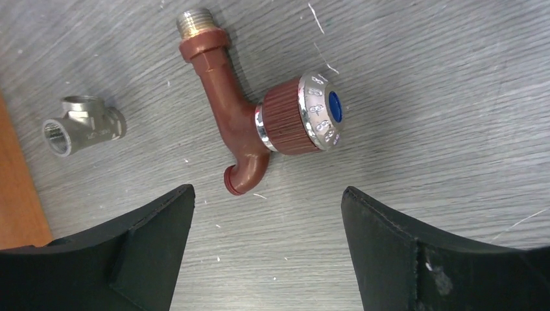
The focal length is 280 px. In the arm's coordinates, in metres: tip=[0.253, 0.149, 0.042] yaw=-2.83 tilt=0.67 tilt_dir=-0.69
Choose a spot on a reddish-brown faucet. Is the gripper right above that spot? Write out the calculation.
Reddish-brown faucet: at (292, 126)
Where the gripper would land: (287, 171)
Offset right in the image ≈ 0.015 m
Offset up in the image ≈ 0.038 m
Image right, in the arm's axes = (cos(yaw), sin(yaw)) = (cos(-2.83), sin(-2.83)) = (-0.952, -0.307)
Image up, in the arm's axes = (-sin(yaw), cos(yaw)) = (0.307, -0.952)
Move = offset right * image right + offset up * image up = 0.015 * (-0.952, -0.307) + 0.038 * (0.307, -0.952) = (-0.003, -0.041) m
New position = tip + move = (0.253, 0.149) + (-0.003, -0.041) = (0.250, 0.108) m
Distance to move = sqrt((-0.003)^2 + (-0.041)^2) = 0.041 m
Lined up (within 0.02 m)? 0.041 >= 0.02, so no
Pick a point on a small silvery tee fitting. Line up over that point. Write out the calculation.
Small silvery tee fitting: at (90, 124)
Where the gripper would land: (287, 171)
Offset right in the image ≈ -0.131 m
Offset up in the image ≈ 0.026 m
Image right, in the arm's axes = (cos(yaw), sin(yaw)) = (cos(-2.83), sin(-2.83)) = (-0.952, -0.307)
Image up, in the arm's axes = (-sin(yaw), cos(yaw)) = (0.307, -0.952)
Move = offset right * image right + offset up * image up = -0.131 * (-0.952, -0.307) + 0.026 * (0.307, -0.952) = (0.133, 0.015) m
New position = tip + move = (0.253, 0.149) + (0.133, 0.015) = (0.386, 0.164) m
Distance to move = sqrt(0.133^2 + 0.015^2) = 0.134 m
Lined up before moving (within 0.02 m)? 0.134 >= 0.02, so no
